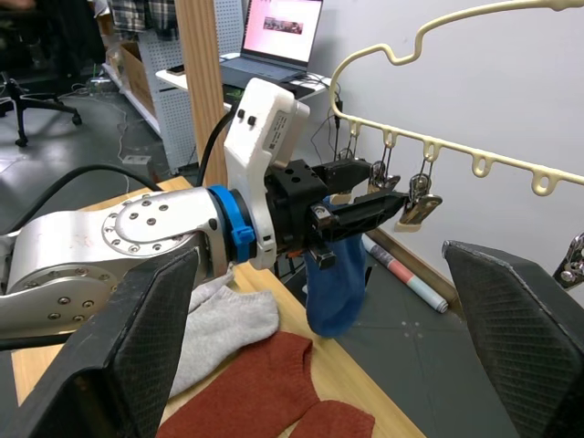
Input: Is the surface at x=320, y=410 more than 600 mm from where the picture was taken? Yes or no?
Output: no
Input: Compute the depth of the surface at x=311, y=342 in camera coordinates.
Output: about 402 mm
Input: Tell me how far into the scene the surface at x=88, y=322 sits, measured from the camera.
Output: about 66 mm
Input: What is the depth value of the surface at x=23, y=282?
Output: about 170 mm
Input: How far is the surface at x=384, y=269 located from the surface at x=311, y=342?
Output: about 1081 mm
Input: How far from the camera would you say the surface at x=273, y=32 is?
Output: about 1317 mm
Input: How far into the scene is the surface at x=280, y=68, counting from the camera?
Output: about 1292 mm
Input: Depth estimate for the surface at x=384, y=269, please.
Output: about 1424 mm
